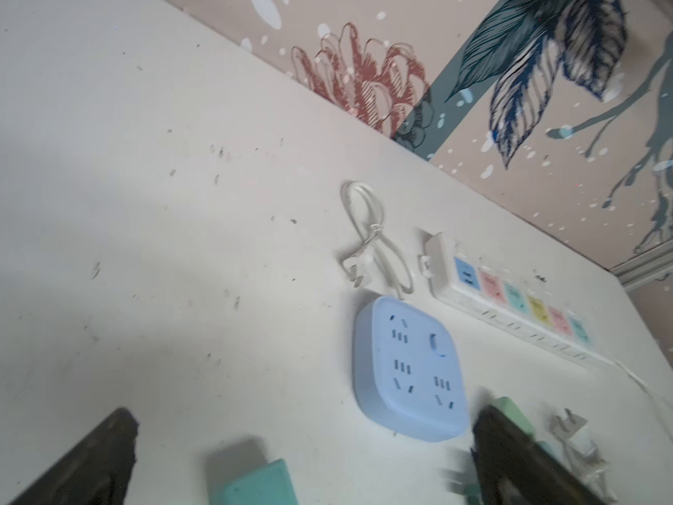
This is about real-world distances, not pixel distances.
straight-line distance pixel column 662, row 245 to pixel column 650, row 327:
165 millimeters
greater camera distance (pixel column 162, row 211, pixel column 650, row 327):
pixel column 650, row 327
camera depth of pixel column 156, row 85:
332 millimeters
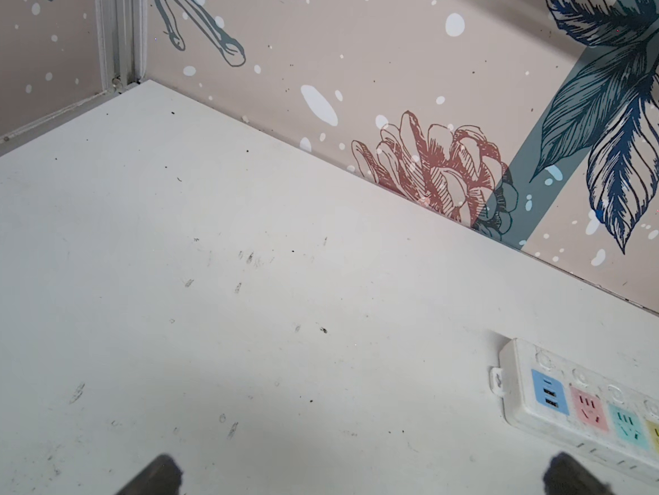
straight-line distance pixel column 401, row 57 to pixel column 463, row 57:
77 millimeters
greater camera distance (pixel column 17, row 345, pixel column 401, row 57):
pixel column 401, row 57
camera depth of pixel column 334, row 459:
268 millimeters
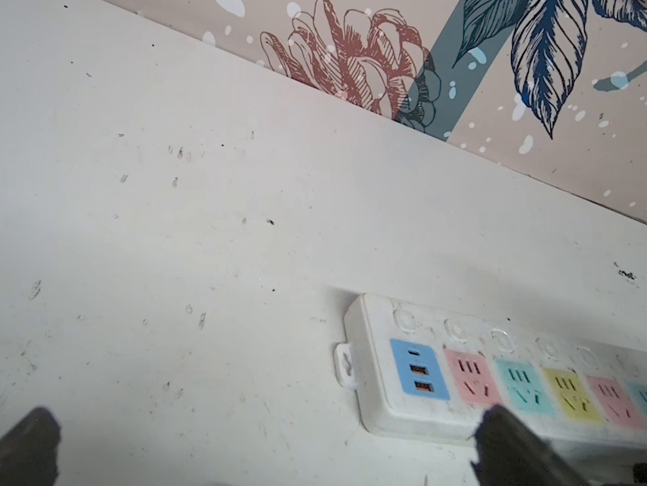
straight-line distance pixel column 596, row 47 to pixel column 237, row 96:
475 millimeters
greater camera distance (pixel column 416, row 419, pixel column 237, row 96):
pixel column 237, row 96
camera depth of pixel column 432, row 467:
300 millimeters
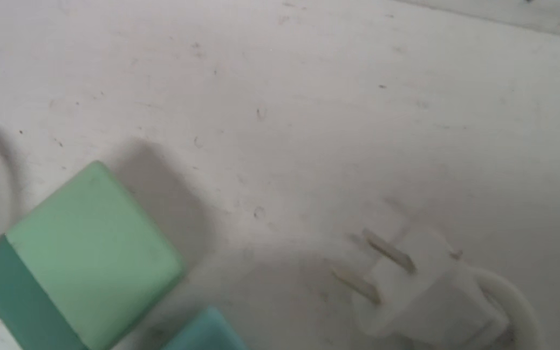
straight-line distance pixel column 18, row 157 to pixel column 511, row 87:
179 millimeters
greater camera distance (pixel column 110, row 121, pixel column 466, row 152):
pixel column 466, row 152
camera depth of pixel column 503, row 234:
140 millimeters
